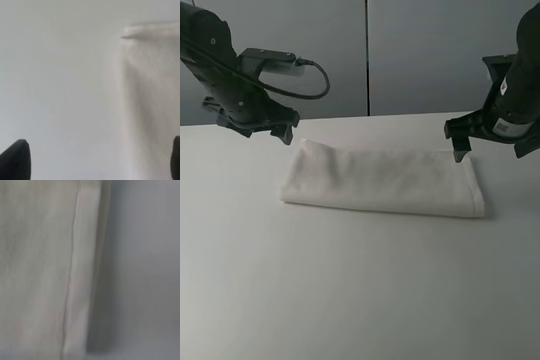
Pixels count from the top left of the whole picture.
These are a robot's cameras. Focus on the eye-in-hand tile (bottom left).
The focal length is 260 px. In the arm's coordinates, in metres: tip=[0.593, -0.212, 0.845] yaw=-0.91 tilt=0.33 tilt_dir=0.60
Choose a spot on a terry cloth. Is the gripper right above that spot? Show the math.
Terry cloth: pixel (14, 255)
Going straight down, the gripper lands at: (74, 287)
Error right in the image ≈ -0.050 m
Error up in the image ≈ 0.027 m
Image right, in the arm's axes = (cos(yaw), sin(yaw)) = (cos(-0.91), sin(-0.91)) = (0.614, -0.790)
Image up, in the arm's axes = (-sin(yaw), cos(yaw)) = (0.790, 0.614)
Move = error right × image right + error up × image up = -0.050 × (0.614, -0.790) + 0.027 × (0.790, 0.614) = (-0.009, 0.056) m
Target = tip + move = (0.593, -0.212) + (-0.009, 0.056) = (0.584, -0.156) m
Distance to move = √((-0.009)² + 0.056²) = 0.057 m
Lined up (within 0.02 m)? 0.057 ≥ 0.02, so no
